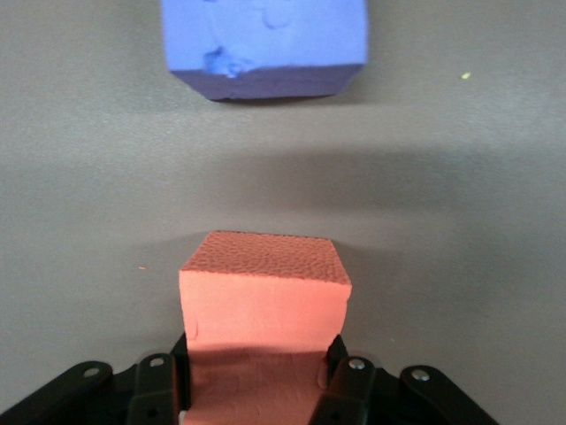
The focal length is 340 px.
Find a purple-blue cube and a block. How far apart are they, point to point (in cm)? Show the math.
Purple-blue cube: pixel (264, 45), depth ≈ 10.2 cm
Block: pixel (263, 297), depth ≈ 11.3 cm
Difference across the image ≈ 7.8 cm
Depth difference = 11.3 - 10.2 = 1.1 cm
Total distance = √(difference across the image² + depth difference²) = √(7.8² + 1.1²) = 7.9 cm
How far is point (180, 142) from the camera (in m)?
0.164
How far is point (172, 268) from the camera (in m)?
0.175
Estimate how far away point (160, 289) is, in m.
0.177
